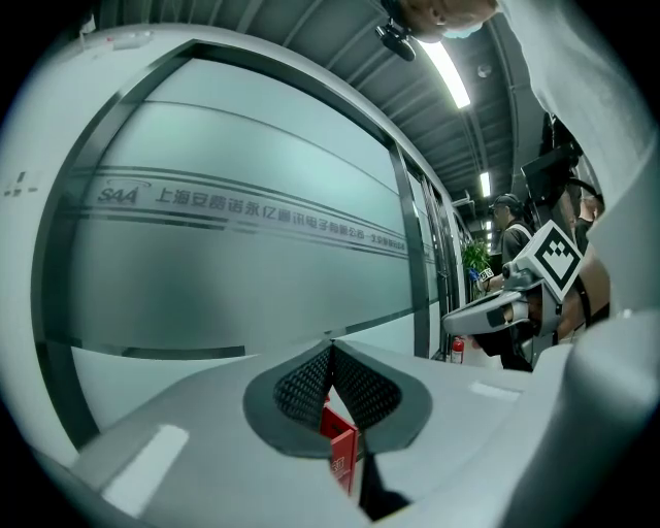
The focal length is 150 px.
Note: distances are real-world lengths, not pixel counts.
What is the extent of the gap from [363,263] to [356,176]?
0.616 m

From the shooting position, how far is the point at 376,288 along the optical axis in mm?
956

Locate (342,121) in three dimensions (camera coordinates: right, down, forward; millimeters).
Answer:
(109, -1211, 1054)

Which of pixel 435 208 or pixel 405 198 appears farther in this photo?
pixel 435 208

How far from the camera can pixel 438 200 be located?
2.166 metres

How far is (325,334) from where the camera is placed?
0.703 m

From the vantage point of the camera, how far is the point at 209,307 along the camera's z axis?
0.455 meters

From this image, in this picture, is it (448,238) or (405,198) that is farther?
(448,238)

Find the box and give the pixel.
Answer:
(339, 444)

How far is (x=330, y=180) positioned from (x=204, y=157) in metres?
0.659

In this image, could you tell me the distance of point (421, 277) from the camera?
1.203 m

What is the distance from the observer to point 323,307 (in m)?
0.718

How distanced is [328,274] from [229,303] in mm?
452

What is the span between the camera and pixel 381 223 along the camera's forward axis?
3.559 feet

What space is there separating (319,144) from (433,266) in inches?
64.02

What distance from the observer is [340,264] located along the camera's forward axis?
81.6cm

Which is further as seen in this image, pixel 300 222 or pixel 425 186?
pixel 425 186

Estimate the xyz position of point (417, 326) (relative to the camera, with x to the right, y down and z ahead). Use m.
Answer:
(0.743, 0.545, 1.177)
